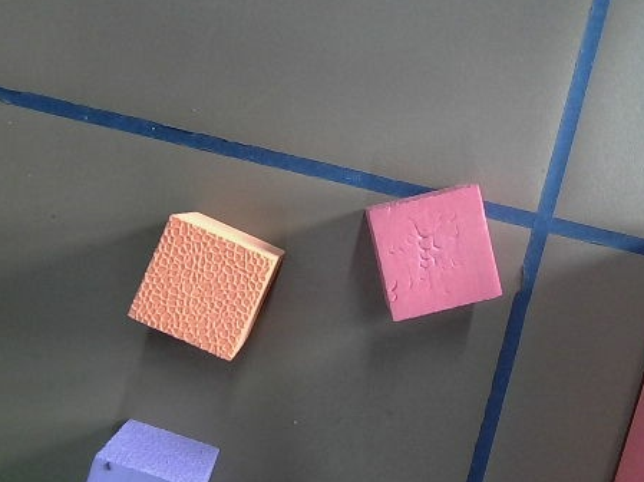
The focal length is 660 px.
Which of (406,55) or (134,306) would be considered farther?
(406,55)

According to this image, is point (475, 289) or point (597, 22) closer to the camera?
point (475, 289)

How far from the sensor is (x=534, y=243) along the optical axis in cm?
40.3

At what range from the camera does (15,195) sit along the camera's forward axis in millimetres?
412

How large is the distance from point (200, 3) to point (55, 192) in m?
0.145

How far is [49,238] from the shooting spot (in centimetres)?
41.3

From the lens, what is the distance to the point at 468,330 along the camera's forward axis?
40.8 centimetres

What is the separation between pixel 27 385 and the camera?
0.419 metres

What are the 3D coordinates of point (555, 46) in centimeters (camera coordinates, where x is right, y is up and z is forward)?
(14.1, 11.7, 39.5)

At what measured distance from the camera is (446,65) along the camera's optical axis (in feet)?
1.306

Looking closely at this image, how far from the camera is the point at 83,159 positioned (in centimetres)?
40.9

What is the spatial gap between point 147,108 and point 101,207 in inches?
2.63

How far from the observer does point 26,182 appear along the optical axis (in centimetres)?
41.1

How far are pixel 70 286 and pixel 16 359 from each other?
0.190 ft

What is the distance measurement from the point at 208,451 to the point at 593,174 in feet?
0.950

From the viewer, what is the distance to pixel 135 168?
1.340 ft

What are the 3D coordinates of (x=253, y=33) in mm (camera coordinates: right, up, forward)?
(-41, 125, 401)

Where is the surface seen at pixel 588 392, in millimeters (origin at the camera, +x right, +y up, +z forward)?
(166, -94, 408)

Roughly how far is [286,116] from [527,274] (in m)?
0.176

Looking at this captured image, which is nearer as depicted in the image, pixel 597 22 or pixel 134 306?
pixel 134 306

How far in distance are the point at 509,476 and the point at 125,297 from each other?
10.42 inches
